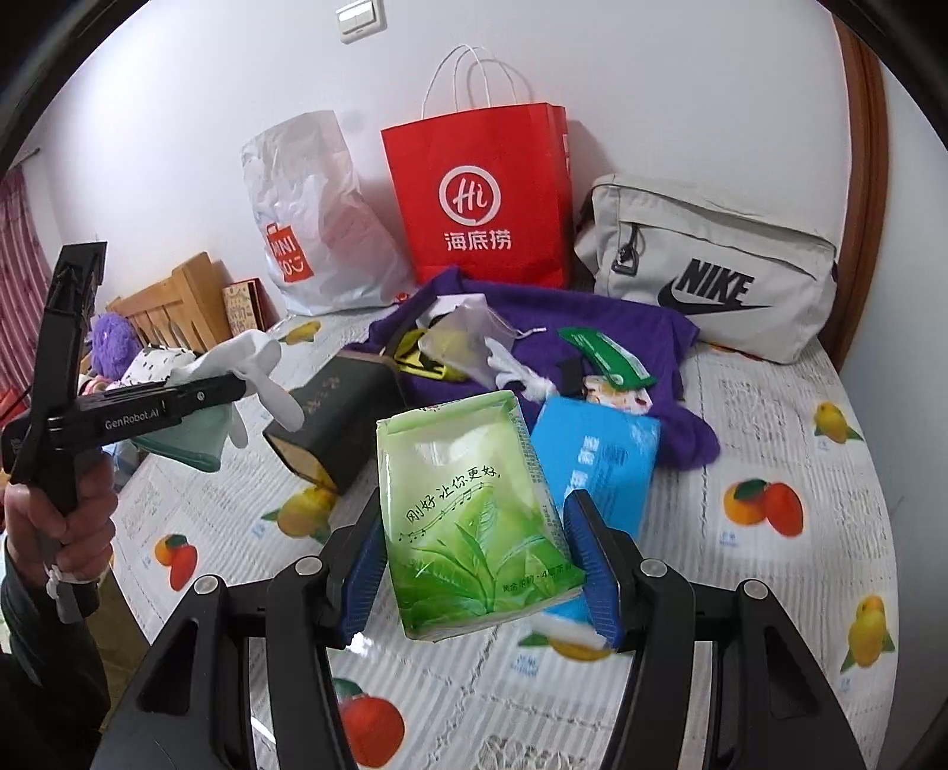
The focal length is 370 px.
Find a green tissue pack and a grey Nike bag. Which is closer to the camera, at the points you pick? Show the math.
Green tissue pack: at (475, 541), depth ≈ 9.3 cm
Grey Nike bag: at (755, 279), depth ≈ 31.1 cm
Depths: 9.3 < 31.1
Closer: green tissue pack
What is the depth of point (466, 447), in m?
0.109
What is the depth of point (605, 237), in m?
0.405
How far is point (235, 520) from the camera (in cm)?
28.0
